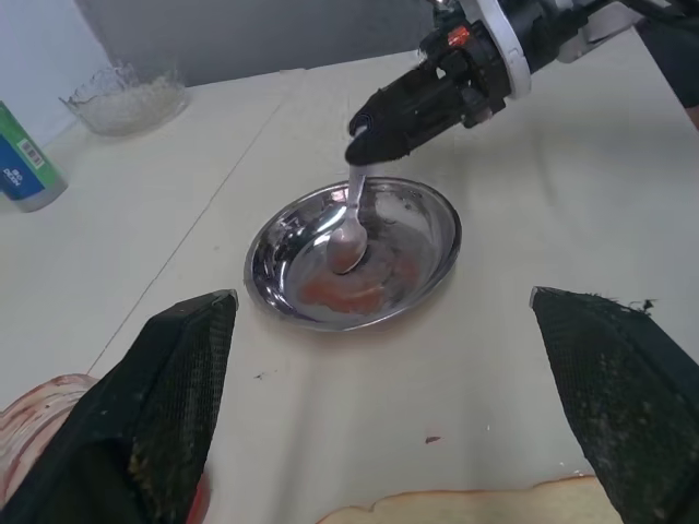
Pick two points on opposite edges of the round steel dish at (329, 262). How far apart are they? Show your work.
Physical size ≈ 13.7 cm
Edges: (249, 293), (457, 215)
Apparent size = √((457 - 249)² + (293 - 215)²) = 222 px
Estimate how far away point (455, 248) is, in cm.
25.0
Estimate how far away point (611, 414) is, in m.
0.072
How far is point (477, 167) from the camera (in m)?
0.343
